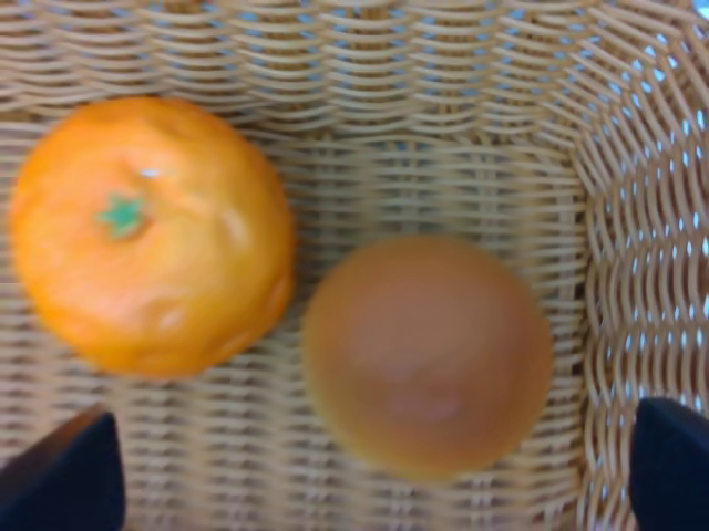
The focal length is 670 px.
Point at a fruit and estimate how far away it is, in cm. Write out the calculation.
Location: (153, 235)
Opposite edges: (151, 97), (151, 376)
Span in pixels = 376 - 97 = 279 px
True span: about 7.3 cm
Depth = focal length * true span / span in pixels = 670 * 7.3 / 279 = 17.5 cm
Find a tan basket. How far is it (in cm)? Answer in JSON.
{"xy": [535, 129], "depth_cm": 21.7}
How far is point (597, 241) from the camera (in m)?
0.21
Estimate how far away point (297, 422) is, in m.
0.22
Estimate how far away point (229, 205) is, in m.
0.16
